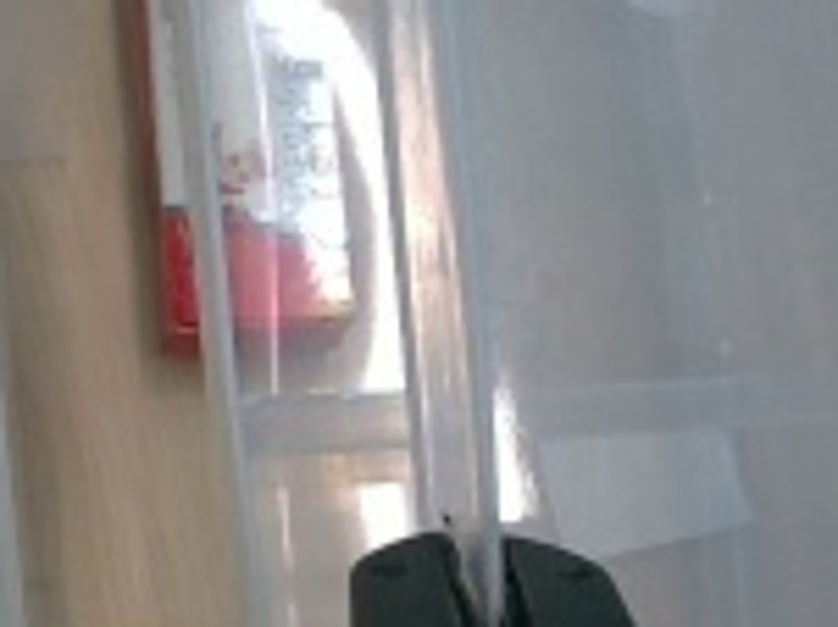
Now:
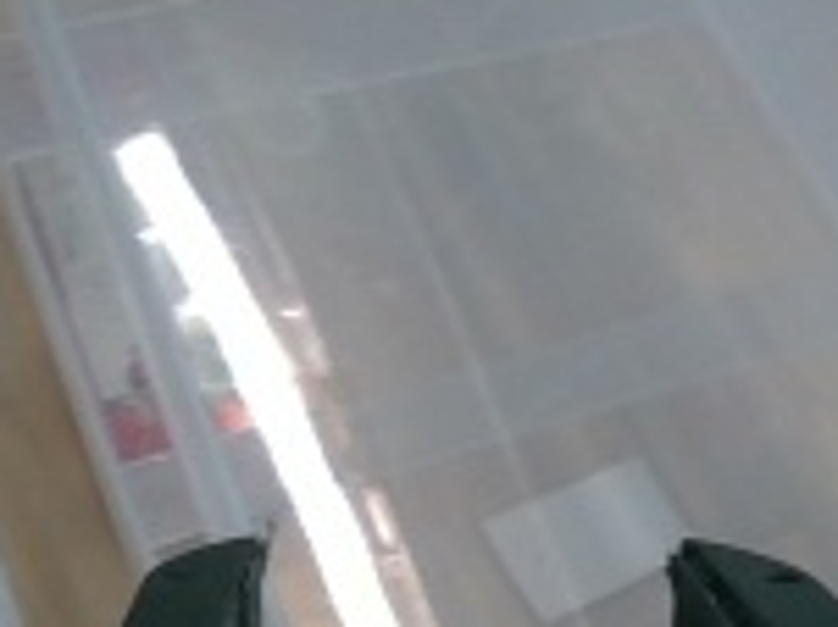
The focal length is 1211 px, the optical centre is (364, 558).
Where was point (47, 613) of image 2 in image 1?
[52, 420]
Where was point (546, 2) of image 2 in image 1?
out of view
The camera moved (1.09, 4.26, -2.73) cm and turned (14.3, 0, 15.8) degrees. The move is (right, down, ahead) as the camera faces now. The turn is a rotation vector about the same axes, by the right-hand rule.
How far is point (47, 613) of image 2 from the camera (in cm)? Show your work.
Match in image 1: (52, 420)
Lens distortion: small
With the camera's turn undone = (52, 420) rotated by (-14.3, 0, -15.8) degrees = (64, 812)
Disparity in y = 812 - 613 = 199 px
Pixels from centre = 812 - 558 = 254 px
Depth = (focal length · move down - pixels from centre · move ahead) / disparity = (1211 · 4.26 - 254 · (-2.73)) / 199 = (5158.86 - (-693.42)) / 199 = 5852.28 / 199 = 29.4 cm
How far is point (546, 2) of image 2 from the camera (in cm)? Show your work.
Match in image 1: out of view, so can't triangulate
Estimated depth ≈ 35.7 cm
